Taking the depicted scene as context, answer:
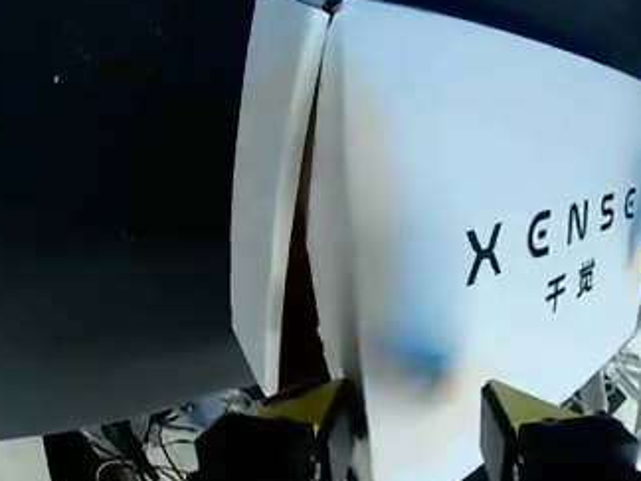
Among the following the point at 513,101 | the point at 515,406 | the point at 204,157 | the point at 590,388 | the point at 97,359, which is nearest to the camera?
the point at 515,406

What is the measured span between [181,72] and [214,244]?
0.221 ft

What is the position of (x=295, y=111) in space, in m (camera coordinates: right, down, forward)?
(-0.006, -0.027, 0.086)

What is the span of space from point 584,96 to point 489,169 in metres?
0.061

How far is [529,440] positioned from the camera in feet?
0.221

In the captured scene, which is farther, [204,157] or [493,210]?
[204,157]

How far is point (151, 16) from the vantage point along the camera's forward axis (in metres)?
0.093

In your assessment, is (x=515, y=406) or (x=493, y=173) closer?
(x=515, y=406)

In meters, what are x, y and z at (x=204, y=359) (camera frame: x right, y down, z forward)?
(-0.060, 0.058, 0.199)

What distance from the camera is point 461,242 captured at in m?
0.104

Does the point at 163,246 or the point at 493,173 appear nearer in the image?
the point at 493,173

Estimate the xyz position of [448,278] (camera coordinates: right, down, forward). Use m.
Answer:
(0.033, 0.010, 0.104)

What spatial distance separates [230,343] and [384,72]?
0.513 ft

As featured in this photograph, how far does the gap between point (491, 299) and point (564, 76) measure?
79 mm

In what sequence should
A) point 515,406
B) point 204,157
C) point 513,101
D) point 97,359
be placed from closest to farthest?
point 515,406 < point 513,101 < point 204,157 < point 97,359

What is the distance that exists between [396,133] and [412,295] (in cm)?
3.9

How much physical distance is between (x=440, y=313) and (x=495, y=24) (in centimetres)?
11.7

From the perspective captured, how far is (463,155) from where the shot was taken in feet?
0.321

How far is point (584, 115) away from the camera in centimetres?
12.3

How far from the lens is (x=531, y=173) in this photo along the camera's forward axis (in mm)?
113

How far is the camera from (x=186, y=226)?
0.475 ft

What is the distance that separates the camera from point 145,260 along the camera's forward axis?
0.145 m

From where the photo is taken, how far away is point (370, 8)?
7.9 cm
